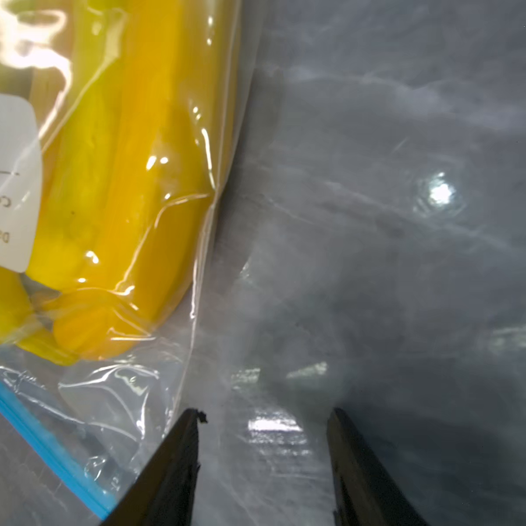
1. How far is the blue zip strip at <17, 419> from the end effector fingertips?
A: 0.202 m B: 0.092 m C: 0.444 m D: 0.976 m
A
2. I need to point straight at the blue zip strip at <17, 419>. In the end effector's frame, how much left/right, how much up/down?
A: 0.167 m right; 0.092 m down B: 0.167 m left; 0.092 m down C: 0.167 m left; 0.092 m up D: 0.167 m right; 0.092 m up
B
